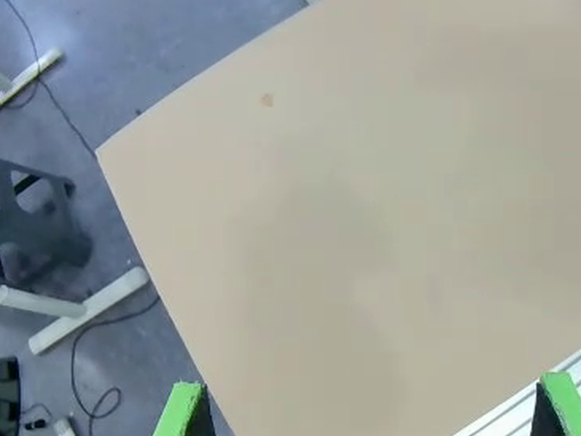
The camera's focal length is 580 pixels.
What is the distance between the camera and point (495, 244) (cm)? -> 65.9 cm
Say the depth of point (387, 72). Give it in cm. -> 75.4 cm
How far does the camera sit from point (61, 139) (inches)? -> 78.7 in
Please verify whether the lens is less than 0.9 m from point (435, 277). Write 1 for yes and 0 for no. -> 1
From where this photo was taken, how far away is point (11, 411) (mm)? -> 1760 mm
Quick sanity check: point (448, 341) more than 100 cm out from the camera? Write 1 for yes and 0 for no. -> 0
